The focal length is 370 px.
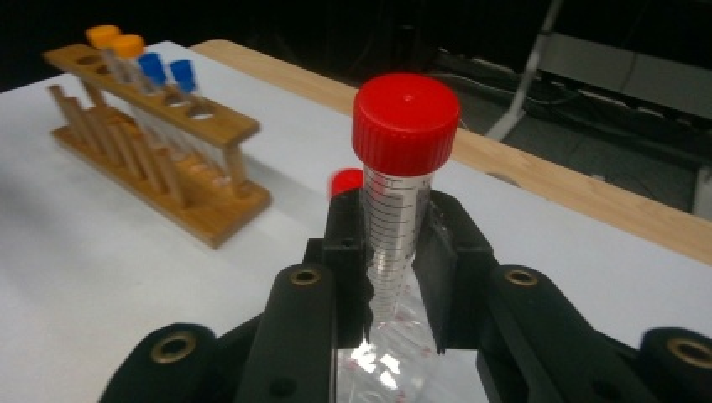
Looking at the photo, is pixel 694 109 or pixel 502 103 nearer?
pixel 694 109

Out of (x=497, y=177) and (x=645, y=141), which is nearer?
(x=497, y=177)

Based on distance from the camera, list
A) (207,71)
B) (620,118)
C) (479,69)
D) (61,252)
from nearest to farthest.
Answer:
(61,252) < (207,71) < (620,118) < (479,69)

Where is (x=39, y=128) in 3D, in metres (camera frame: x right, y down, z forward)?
(-0.345, -0.081, 0.396)

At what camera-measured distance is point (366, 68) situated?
5.144 ft

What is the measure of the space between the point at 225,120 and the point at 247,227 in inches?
3.58

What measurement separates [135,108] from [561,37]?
5.083ft

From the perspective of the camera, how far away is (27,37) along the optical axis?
0.76 meters

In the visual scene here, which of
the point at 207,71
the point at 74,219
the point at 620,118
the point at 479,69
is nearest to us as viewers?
the point at 74,219

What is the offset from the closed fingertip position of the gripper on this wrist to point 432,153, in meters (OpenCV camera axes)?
(0.006, -0.017, -0.043)

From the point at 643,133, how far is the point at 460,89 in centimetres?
82.3

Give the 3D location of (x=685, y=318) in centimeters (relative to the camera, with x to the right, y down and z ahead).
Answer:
(24.1, 8.4, 26.3)

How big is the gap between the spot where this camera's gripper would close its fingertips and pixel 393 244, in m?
0.02

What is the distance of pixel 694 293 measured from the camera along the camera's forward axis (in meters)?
0.28

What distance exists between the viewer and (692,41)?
1.40m

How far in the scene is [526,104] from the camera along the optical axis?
5.519 feet

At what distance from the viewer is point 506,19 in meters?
1.84

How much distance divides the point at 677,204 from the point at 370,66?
4.118 feet

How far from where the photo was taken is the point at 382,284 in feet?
0.35

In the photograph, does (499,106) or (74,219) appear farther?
(499,106)

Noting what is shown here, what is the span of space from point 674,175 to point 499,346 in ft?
5.88

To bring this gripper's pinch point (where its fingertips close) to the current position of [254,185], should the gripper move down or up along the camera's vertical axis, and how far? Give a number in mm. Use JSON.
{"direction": "up", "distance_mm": 23}

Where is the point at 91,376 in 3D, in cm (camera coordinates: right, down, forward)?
(-15.8, 10.5, 21.7)

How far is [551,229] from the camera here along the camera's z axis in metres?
0.32

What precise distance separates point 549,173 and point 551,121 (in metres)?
1.44

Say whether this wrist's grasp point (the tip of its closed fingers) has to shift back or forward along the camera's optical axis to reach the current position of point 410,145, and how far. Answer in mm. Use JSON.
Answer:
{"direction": "back", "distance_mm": 46}

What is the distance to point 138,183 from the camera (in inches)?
12.53
